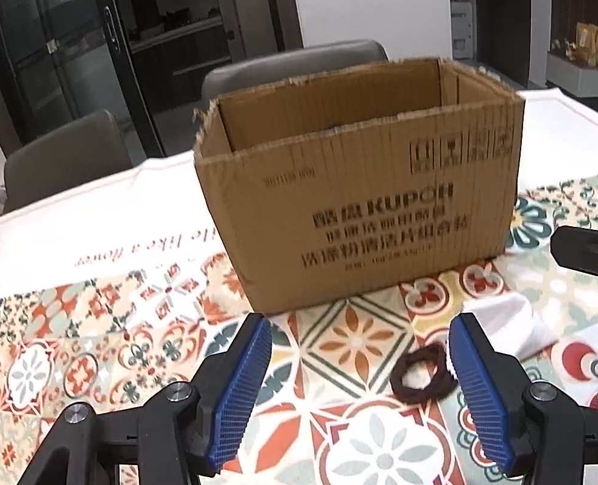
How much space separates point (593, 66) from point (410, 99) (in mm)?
2292

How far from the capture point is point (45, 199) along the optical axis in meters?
0.671

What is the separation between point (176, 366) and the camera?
0.296m

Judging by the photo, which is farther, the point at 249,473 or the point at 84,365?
the point at 84,365

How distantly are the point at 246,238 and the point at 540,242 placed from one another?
269 mm

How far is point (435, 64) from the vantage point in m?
0.320

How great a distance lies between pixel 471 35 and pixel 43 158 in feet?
11.783

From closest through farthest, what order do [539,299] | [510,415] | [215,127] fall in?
[510,415]
[539,299]
[215,127]

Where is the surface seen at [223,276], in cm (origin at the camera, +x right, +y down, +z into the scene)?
(-7.6, 3.4, 37.0)

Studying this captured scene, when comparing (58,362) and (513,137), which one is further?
(58,362)

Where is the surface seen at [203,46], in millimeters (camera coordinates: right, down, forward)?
(-912, -1716, 2923)

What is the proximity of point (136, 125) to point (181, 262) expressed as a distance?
1.364 meters

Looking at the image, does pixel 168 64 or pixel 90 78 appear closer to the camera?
pixel 90 78

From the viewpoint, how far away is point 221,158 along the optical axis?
219 millimetres

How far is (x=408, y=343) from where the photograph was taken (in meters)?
0.265

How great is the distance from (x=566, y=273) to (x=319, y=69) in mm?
550

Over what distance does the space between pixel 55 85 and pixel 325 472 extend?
6.056 feet

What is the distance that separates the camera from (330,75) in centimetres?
32.5

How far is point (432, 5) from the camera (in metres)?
1.133

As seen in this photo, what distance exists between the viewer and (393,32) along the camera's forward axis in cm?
121.1

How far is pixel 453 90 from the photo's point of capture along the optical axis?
31.3 centimetres

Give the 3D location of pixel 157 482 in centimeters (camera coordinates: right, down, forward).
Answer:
(-2.9, 4.5, 5.6)

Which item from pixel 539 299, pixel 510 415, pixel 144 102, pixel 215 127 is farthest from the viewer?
pixel 144 102
